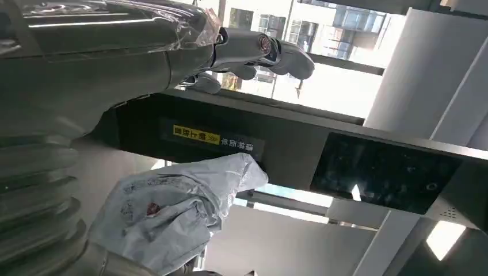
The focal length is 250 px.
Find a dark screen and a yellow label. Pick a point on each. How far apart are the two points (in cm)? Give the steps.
Dark screen: pixel (383, 173), depth ≈ 45.1 cm
Yellow label: pixel (197, 134), depth ≈ 48.3 cm
Offset across the image ≈ 35.7 cm
Depth offset = 48.3 - 45.1 = 3.2 cm
Straight-line distance = √(offset across the image² + depth offset²) = √(35.7² + 3.2²) = 35.8 cm
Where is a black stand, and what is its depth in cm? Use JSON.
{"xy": [275, 144], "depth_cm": 46.6}
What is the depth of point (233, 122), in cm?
46.1
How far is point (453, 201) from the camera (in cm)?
44.8
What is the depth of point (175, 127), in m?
0.486
